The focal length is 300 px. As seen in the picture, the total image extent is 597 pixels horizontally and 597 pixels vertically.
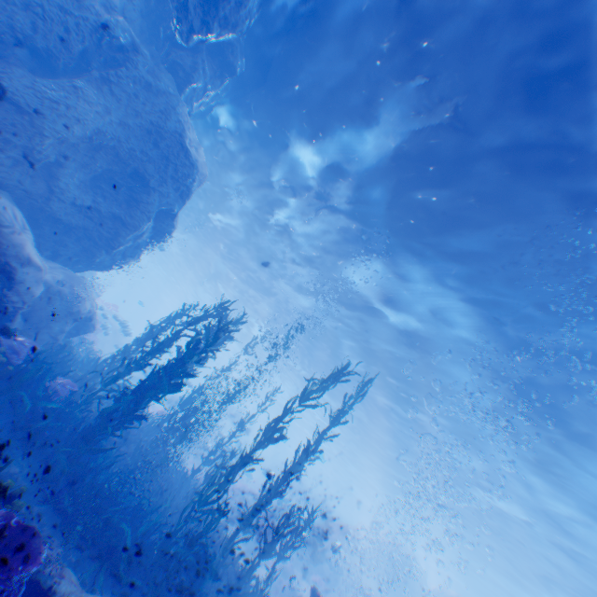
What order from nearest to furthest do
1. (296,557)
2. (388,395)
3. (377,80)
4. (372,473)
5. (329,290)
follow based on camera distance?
(377,80)
(329,290)
(388,395)
(296,557)
(372,473)

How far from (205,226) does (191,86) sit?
1477cm

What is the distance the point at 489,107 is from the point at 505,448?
1556 centimetres

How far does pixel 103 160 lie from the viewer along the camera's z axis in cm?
1035

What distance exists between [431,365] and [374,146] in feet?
35.3

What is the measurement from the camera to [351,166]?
11.3 meters

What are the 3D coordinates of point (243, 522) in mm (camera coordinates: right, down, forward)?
(-1641, 6746, 8977)

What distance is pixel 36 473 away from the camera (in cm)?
686

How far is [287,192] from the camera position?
14883 millimetres

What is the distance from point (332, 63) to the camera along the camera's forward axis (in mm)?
9430

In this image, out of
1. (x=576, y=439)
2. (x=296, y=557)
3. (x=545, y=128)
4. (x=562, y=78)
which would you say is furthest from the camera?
(x=296, y=557)

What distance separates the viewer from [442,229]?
1020cm

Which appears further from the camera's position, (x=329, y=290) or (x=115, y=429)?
(x=329, y=290)

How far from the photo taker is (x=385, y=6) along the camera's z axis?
7.60m

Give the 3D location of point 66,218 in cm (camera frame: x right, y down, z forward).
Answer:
(-820, -282, 1055)

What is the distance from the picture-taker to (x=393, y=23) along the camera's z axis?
770 cm

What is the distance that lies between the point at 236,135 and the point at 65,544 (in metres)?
16.1

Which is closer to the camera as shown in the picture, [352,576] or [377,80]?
[377,80]

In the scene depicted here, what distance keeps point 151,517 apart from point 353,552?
26.3 m

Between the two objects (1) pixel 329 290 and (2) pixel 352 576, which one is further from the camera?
(2) pixel 352 576

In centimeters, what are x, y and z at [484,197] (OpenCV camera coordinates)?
(541, -294, 867)

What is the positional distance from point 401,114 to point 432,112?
0.94 metres

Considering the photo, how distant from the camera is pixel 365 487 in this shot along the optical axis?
43312 mm
